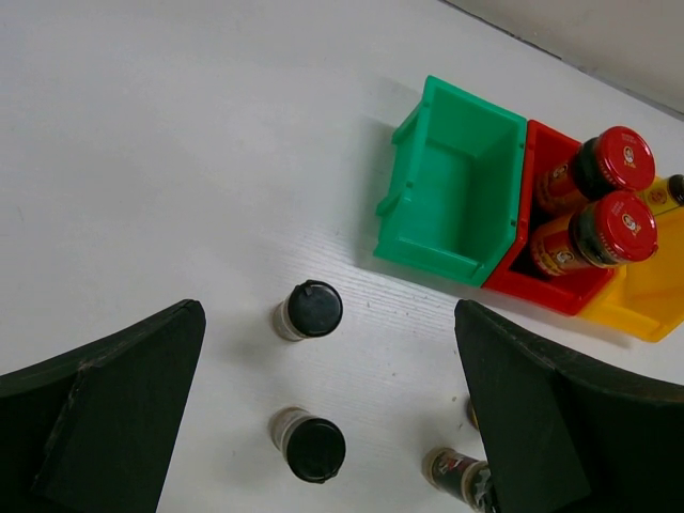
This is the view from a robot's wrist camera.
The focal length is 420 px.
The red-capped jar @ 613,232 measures 2.2 inches across.
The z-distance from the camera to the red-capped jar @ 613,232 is 13.9 inches.
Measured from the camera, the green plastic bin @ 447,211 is 18.5 inches away.
